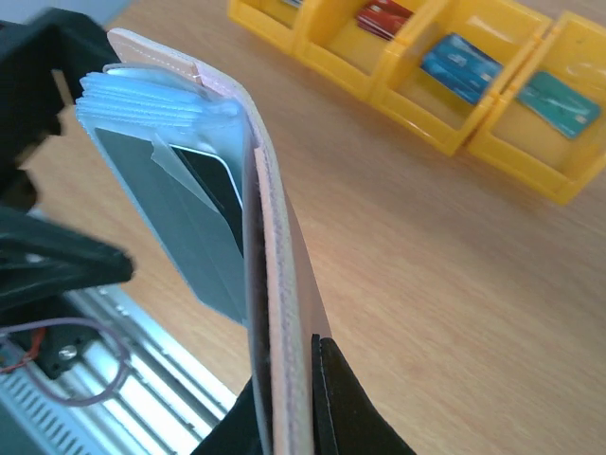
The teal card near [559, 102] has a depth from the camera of 45.7 cm.
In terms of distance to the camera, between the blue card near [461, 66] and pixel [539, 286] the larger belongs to the blue card near [461, 66].
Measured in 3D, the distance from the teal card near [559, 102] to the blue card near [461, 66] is 12.7 cm.
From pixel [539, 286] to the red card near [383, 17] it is 39.8 cm.
